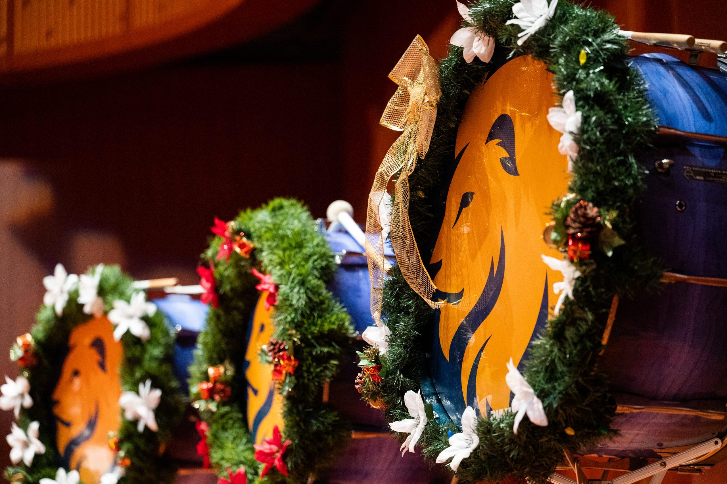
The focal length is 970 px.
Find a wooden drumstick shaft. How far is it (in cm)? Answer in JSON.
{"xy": [661, 39], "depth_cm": 122.0}
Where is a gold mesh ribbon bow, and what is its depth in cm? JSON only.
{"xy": [403, 160], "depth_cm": 133.2}
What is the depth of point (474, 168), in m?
1.30
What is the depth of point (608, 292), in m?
1.06
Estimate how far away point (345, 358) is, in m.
1.54
